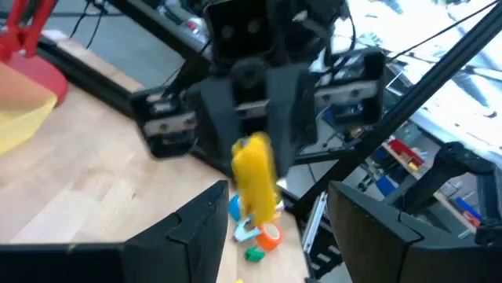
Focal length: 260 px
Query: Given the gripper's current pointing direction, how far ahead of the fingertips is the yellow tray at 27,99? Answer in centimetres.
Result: 25.3
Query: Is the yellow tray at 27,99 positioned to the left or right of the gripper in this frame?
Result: left
